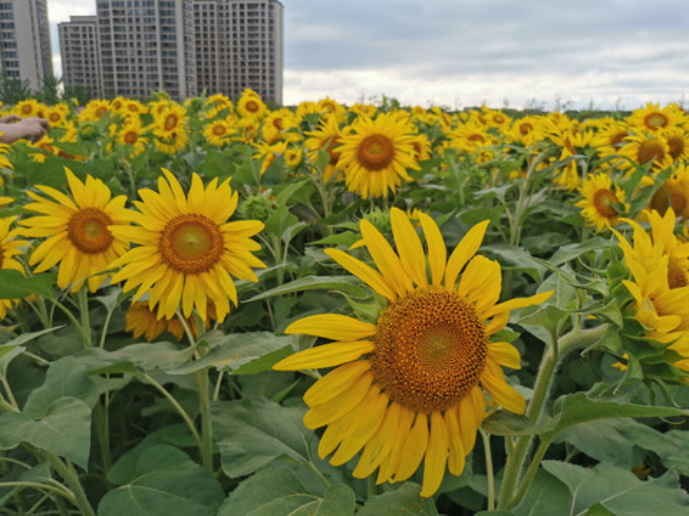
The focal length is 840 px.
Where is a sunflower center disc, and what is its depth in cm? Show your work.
Location: (428, 350)
Opposite edges: (409, 409), (448, 291)
Size in pixels = √((448 - 409)² + (409 - 291)²) = 124 px
Actual size ≈ 10.6 cm
Depth = focal length × actual size / size in pixels = 840 × 10.6 / 124 = 71.8 cm
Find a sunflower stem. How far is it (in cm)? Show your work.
Location: (538, 406)
Opposite edges: (498, 509), (577, 327)
Size in pixels = √((577 - 498)² + (509 - 327)²) = 198 px
Actual size ≈ 18.6 cm
Depth = focal length × actual size / size in pixels = 840 × 18.6 / 198 = 78.9 cm
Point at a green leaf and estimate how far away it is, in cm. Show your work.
Location: (243, 353)
Opposite edges: (168, 370), (296, 341)
Size in pixels = √((296 - 168)² + (370 - 341)²) = 131 px
Actual size ≈ 13.9 cm
Depth = focal length × actual size / size in pixels = 840 × 13.9 / 131 = 89.1 cm
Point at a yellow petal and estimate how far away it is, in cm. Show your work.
Location: (325, 356)
Opposite edges: (273, 367), (372, 346)
Size in pixels = √((372 - 273)² + (367 - 346)²) = 101 px
Actual size ≈ 8.6 cm
Depth = focal length × actual size / size in pixels = 840 × 8.6 / 101 = 71.5 cm
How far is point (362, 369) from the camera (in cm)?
72.6
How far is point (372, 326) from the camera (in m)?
0.721
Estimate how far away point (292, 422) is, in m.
0.999
